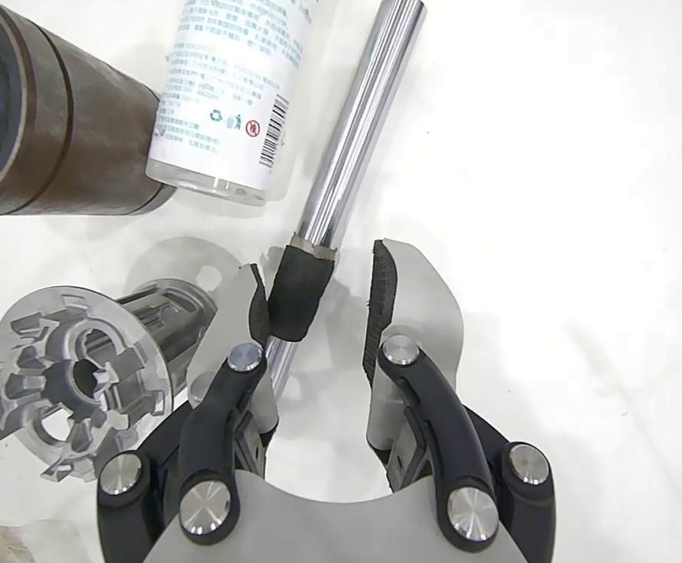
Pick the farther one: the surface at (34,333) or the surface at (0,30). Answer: The surface at (34,333), it's more distant.
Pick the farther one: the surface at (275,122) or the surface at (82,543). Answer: The surface at (82,543), it's more distant.
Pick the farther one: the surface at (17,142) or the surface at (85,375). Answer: The surface at (85,375), it's more distant.
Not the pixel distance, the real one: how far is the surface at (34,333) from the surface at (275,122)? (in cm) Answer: About 9.0 centimeters apart.
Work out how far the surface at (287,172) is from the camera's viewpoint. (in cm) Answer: 14.5 centimeters or so.
